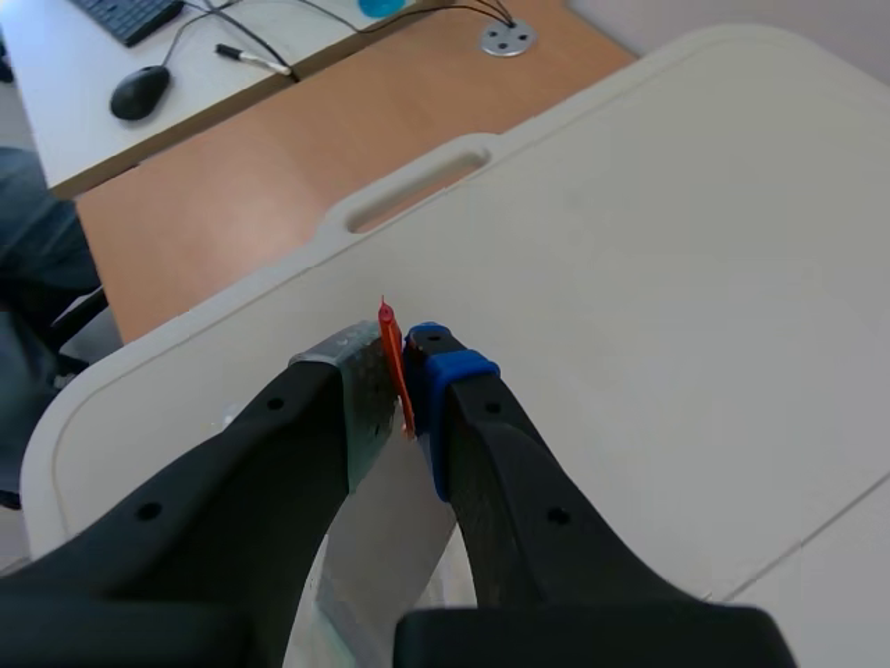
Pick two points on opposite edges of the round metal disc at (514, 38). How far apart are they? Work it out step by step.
Physical size ≈ 7.3 cm
Endpoints: (480, 38), (534, 38)
Size in pixels = 534 - 480 = 54 px
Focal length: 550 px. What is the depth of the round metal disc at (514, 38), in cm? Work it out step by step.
Depth = focal length · physical size / size in pixels = 550 · 7.3 / 54 = 74.4 cm
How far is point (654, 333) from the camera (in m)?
0.274
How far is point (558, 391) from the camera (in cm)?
26.9
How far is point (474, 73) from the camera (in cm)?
70.9
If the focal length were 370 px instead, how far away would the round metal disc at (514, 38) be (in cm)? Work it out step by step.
Depth = focal length · physical size / size in pixels = 370 · 7.3 / 54 = 50.0 cm
